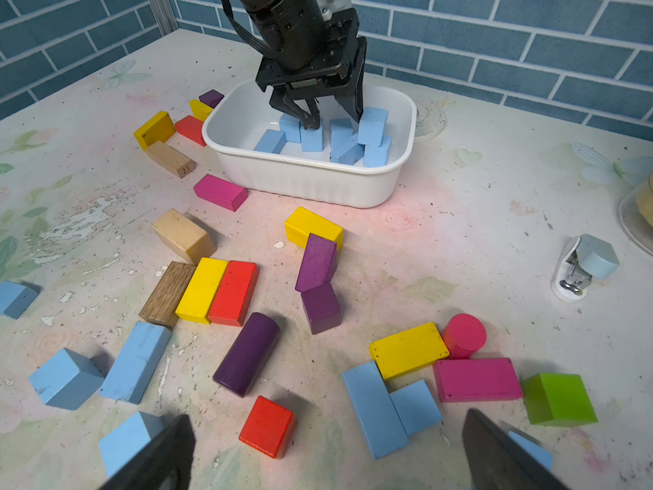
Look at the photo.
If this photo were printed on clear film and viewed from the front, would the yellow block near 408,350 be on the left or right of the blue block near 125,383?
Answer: right
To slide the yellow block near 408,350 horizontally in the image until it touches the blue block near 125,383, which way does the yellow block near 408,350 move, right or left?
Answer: left
